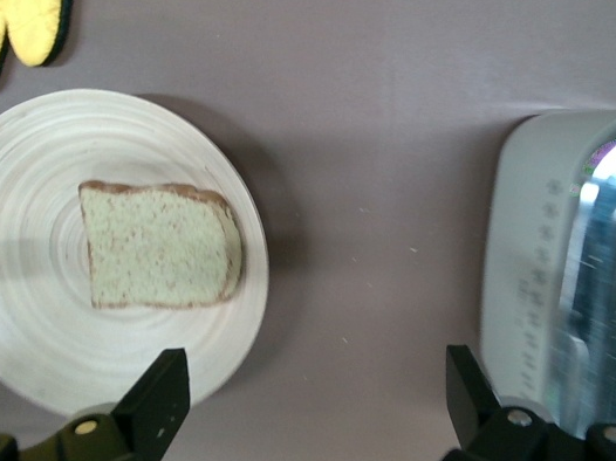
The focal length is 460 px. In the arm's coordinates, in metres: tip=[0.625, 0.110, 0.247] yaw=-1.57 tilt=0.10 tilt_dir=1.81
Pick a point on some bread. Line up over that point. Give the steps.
Bread: pixel (158, 246)
Spot straight below the gripper: (358, 218)
Gap right in the picture: about -0.173 m
Gap up in the picture: about -0.018 m
Picture right, in the arm's axes = (cos(yaw), sin(yaw)) = (cos(-1.57), sin(-1.57)) = (0.001, -1.000)
Picture up, in the arm's axes = (-sin(yaw), cos(yaw)) = (1.000, 0.001)
Move = gap right * picture right + gap up * picture up = -0.173 * (0.001, -1.000) + (-0.018) * (1.000, 0.001) = (-0.018, 0.173) m
Goal = tip + move = (0.625, 0.110) + (-0.018, 0.173) = (0.607, 0.283) m
Length of the move = sqrt((-0.018)^2 + 0.173^2) = 0.174 m
Lined up already (within 0.02 m)? 0.174 >= 0.02, so no
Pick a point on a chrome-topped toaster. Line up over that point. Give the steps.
Chrome-topped toaster: pixel (532, 261)
Spot straight below the gripper: (358, 218)
Gap right in the picture: about 0.115 m
Gap up in the picture: about -0.001 m
Picture right, in the arm's axes = (cos(yaw), sin(yaw)) = (cos(-1.57), sin(-1.57)) = (0.001, -1.000)
Picture up, in the arm's axes = (-sin(yaw), cos(yaw)) = (1.000, 0.001)
Move = gap right * picture right + gap up * picture up = 0.115 * (0.001, -1.000) + (-0.001) * (1.000, 0.001) = (-0.001, -0.115) m
Goal = tip + move = (0.625, 0.110) + (-0.001, -0.115) = (0.624, -0.005) m
Length of the move = sqrt((-0.001)^2 + (-0.115)^2) = 0.115 m
Lined up already (within 0.02 m)? 0.115 >= 0.02, so no
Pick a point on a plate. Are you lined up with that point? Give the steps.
Plate: pixel (28, 318)
Spot straight below the gripper: (358, 218)
Gap right in the picture: about -0.324 m
Gap up in the picture: about -0.099 m
Picture right, in the arm's axes = (cos(yaw), sin(yaw)) = (cos(-1.57), sin(-1.57)) = (0.001, -1.000)
Picture up, in the arm's axes = (-sin(yaw), cos(yaw)) = (1.000, 0.001)
Move = gap right * picture right + gap up * picture up = -0.324 * (0.001, -1.000) + (-0.099) * (1.000, 0.001) = (-0.099, 0.324) m
Goal = tip + move = (0.625, 0.110) + (-0.099, 0.324) = (0.526, 0.434) m
Length of the move = sqrt((-0.099)^2 + 0.324^2) = 0.339 m
Lined up (within 0.02 m)? 0.339 >= 0.02, so no
